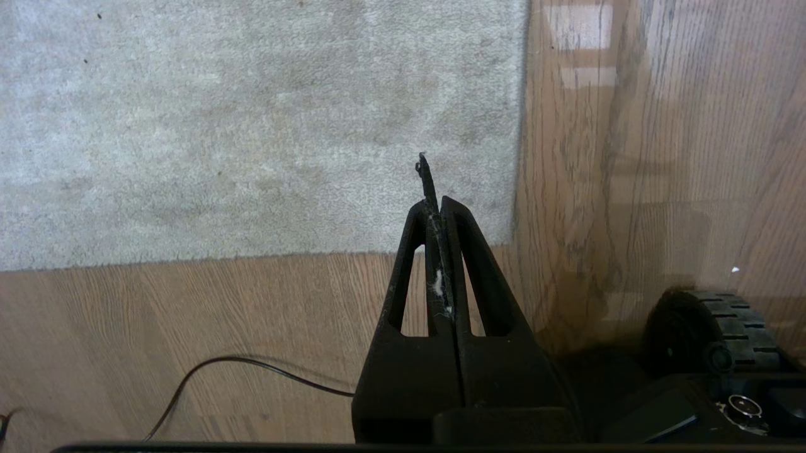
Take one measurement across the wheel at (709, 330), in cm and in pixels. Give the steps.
Physical span ≈ 13.6 cm
Edges: (645, 333), (765, 329)
Span in the image = √((765 − 645)² + (333 − 329)²) = 120 px
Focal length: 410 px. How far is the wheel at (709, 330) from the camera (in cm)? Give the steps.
Depth = focal length × physical span ÷ span in the image = 410 × 13.6 ÷ 120 = 46.5 cm
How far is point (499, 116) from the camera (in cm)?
42.2
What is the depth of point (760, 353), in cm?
40.2
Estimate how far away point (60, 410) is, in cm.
64.7
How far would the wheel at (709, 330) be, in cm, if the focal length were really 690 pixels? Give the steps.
Depth = focal length × physical span ÷ span in the image = 690 × 13.6 ÷ 120 = 78.2 cm
